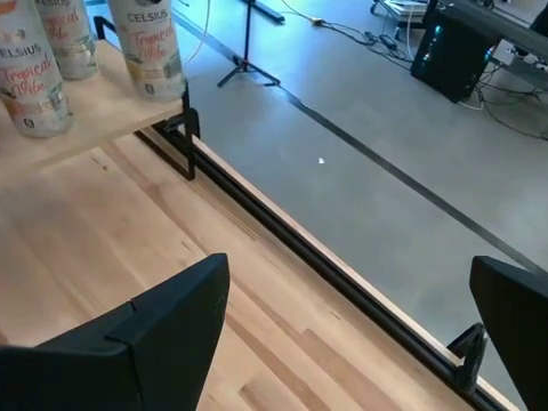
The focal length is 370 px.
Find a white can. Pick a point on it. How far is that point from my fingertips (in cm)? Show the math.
Where the fingertips would meet: pixel (360, 268), depth ≈ 10.9 cm
White can: pixel (143, 21), depth ≈ 35.5 cm
Ahead = object depth - fingertip depth = 35.5 - 10.9 = 24.6 cm
Right of the fingertips ≈ -18.7 cm
Down from the fingertips ≈ -19.7 cm
Total distance = sqrt(ahead^2 + right^2 + down^2) = sqrt(24.6^2 + (-18.7)^2 + (-19.7)^2) = 36.6 cm
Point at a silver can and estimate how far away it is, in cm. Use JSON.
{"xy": [16, 51], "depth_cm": 33.0}
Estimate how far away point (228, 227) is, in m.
0.554
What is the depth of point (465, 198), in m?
2.069
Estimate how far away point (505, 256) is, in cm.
183.5
